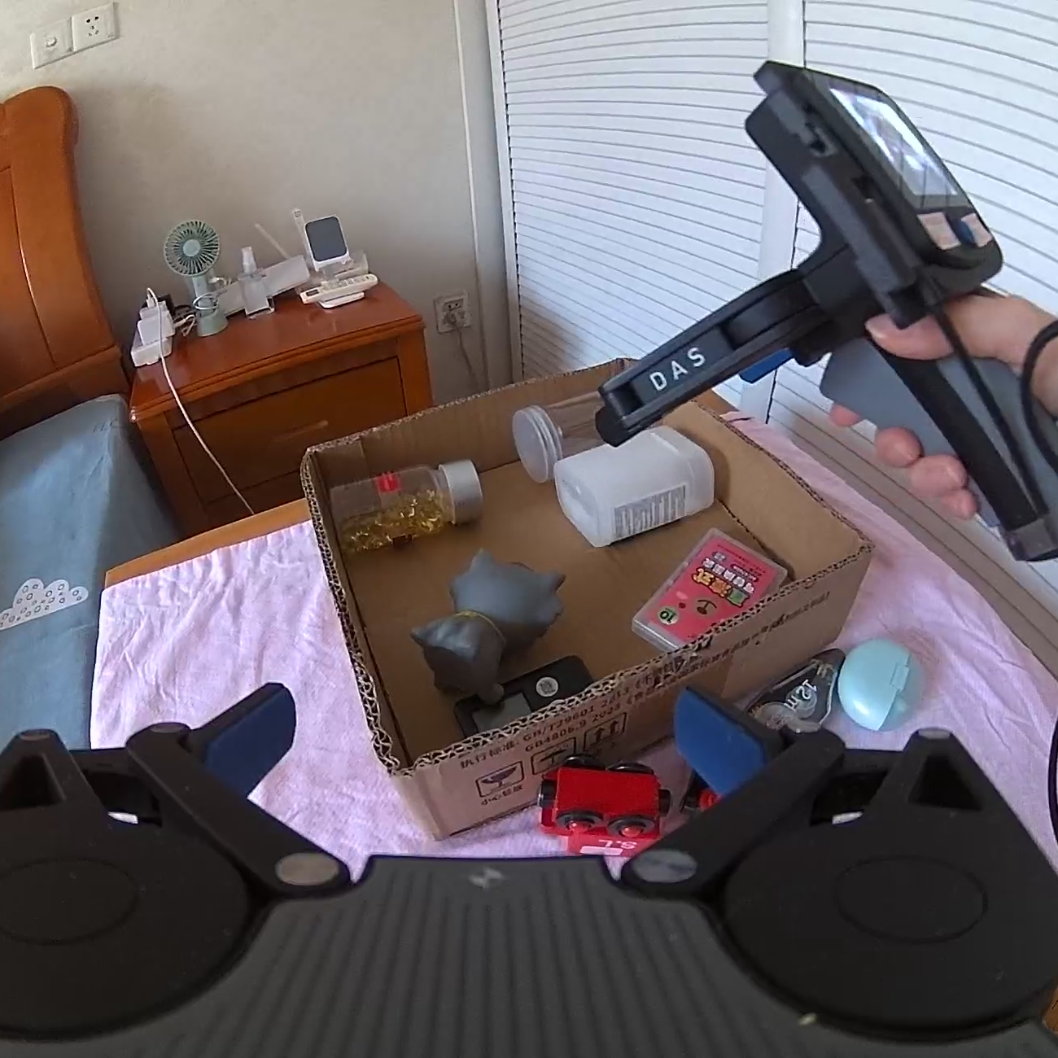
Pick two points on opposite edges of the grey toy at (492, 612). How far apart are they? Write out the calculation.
Real span ≈ 7.3 cm
Opposite edges: (439, 687), (526, 566)
Span in pixels = √((526 − 439)² + (687 − 566)²) = 149 px
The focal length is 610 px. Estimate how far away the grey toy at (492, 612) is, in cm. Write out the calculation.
Depth = focal length × real span / span in pixels = 610 × 7.3 / 149 = 29.9 cm
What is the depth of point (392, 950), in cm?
4.7
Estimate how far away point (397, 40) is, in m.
0.89
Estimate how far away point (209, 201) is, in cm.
94.6
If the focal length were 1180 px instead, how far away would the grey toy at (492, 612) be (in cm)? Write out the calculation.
Depth = focal length × real span / span in pixels = 1180 × 7.3 / 149 = 57.8 cm
